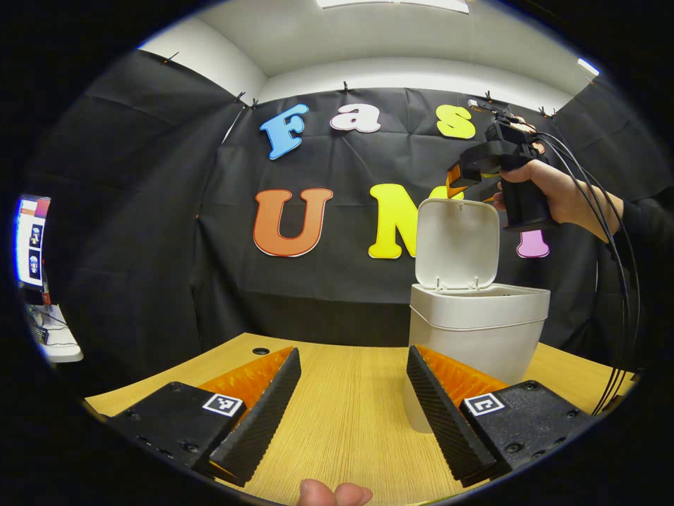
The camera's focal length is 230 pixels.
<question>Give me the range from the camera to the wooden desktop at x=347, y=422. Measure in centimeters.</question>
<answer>Approx. 27.2 centimeters.</answer>
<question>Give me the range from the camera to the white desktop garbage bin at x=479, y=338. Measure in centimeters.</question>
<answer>Approx. 19.4 centimeters.</answer>
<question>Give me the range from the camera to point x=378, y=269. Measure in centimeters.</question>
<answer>Approx. 67.5 centimeters.</answer>
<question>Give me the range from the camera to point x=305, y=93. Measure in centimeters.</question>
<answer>Approx. 86.3 centimeters.</answer>
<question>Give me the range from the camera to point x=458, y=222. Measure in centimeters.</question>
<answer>Approx. 37.1 centimeters.</answer>
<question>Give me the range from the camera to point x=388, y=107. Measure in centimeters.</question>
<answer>Approx. 76.2 centimeters.</answer>
